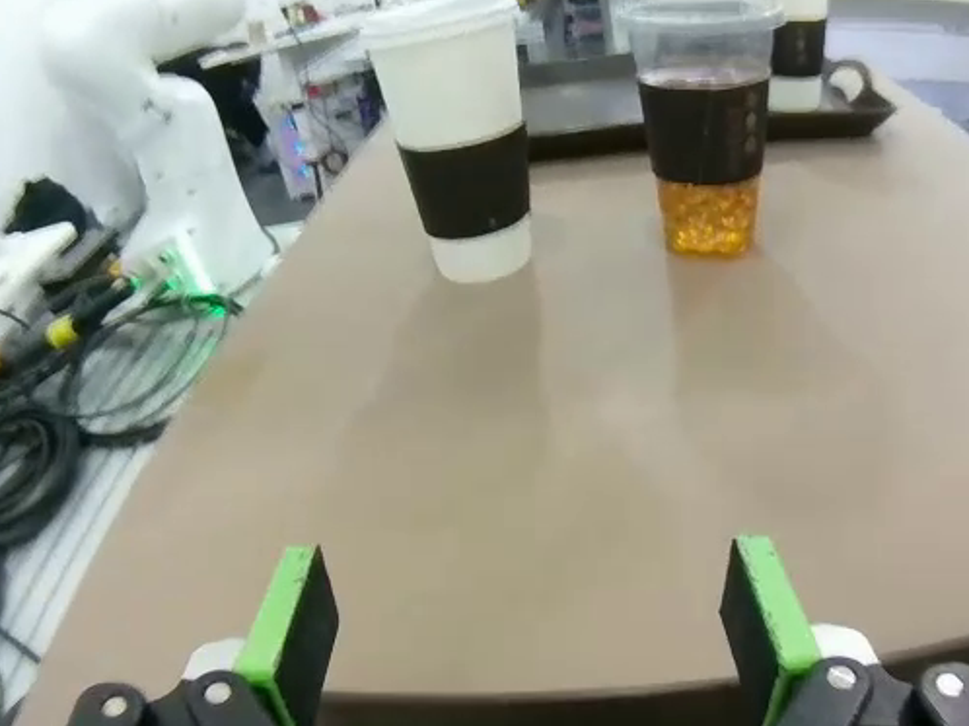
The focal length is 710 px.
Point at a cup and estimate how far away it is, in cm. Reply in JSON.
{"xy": [446, 49], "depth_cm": 33.0}
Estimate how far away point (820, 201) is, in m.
0.454
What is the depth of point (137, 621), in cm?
23.9
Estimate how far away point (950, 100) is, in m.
3.375
